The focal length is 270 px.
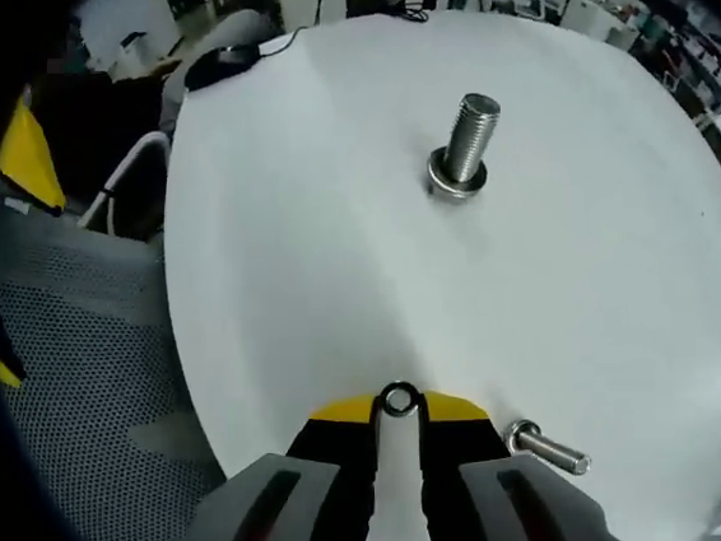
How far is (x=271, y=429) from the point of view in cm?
12.5

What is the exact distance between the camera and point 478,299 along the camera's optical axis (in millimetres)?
136

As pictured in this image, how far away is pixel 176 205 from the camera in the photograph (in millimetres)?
181

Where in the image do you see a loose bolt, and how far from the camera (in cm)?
(547, 448), 7.6 cm

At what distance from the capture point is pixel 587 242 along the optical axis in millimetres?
139

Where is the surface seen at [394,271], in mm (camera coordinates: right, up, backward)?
(18, -1, -146)

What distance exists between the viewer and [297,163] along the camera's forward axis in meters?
0.18

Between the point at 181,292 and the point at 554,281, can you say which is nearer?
the point at 554,281

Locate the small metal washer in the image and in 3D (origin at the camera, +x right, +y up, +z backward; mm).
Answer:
[386,400], at (12, -64, -121)

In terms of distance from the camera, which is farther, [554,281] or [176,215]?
[176,215]

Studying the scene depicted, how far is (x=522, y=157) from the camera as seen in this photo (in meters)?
0.16

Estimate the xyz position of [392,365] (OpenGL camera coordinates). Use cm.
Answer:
(1.6, -4.9, -13.0)

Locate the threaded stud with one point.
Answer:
[466,140]

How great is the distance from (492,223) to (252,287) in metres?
0.15

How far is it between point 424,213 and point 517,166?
3.42 inches

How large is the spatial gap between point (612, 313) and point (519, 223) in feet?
0.32

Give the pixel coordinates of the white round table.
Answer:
(306, 238)

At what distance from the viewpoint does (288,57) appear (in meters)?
0.24

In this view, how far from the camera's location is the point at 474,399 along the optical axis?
0.394 ft

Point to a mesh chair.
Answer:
[77,353]

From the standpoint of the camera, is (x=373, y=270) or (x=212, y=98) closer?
(x=373, y=270)

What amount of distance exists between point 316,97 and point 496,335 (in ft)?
0.76
